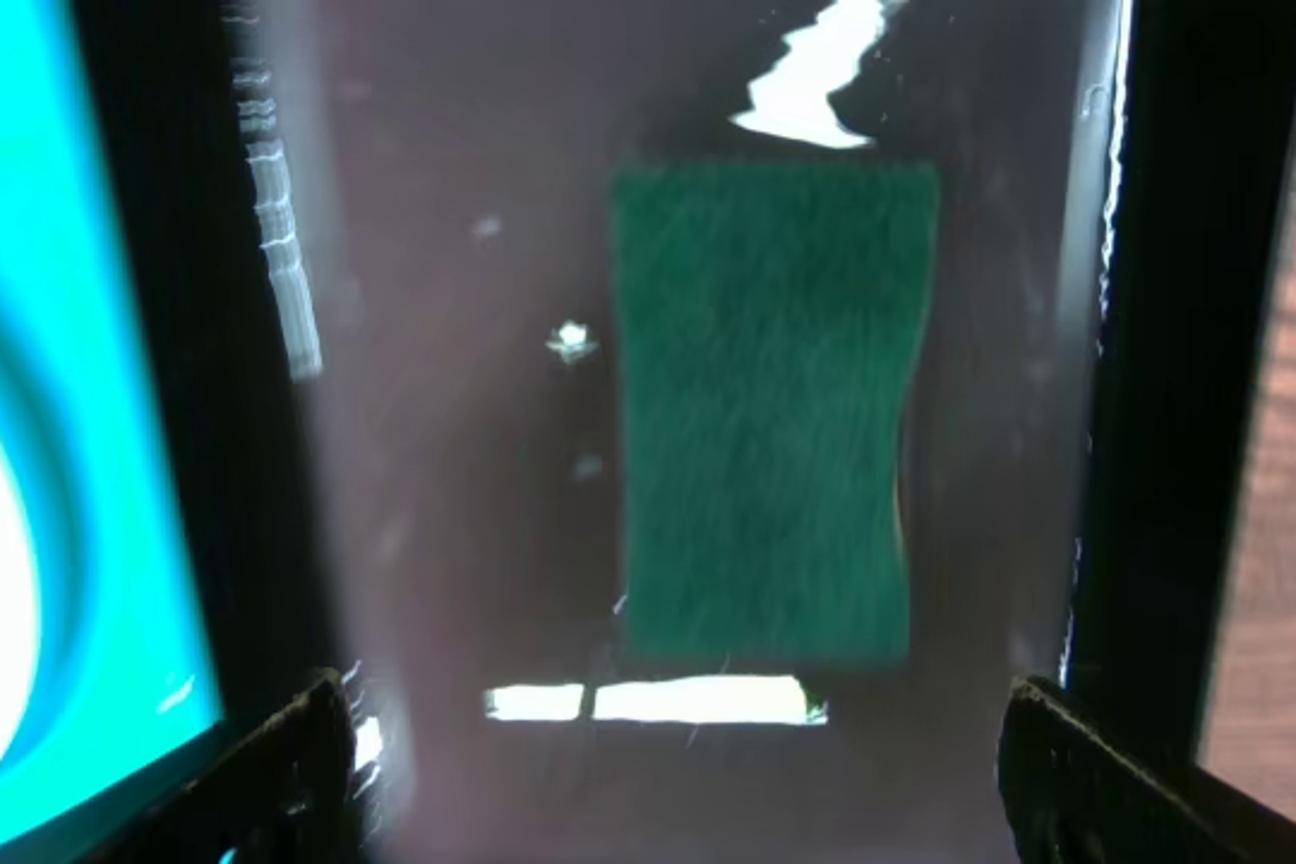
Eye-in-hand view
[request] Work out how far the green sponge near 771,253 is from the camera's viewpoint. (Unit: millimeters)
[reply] about 127 mm
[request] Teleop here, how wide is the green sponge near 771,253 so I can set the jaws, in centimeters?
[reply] about 4.7 cm
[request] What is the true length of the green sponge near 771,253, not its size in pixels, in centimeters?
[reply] about 8.9 cm
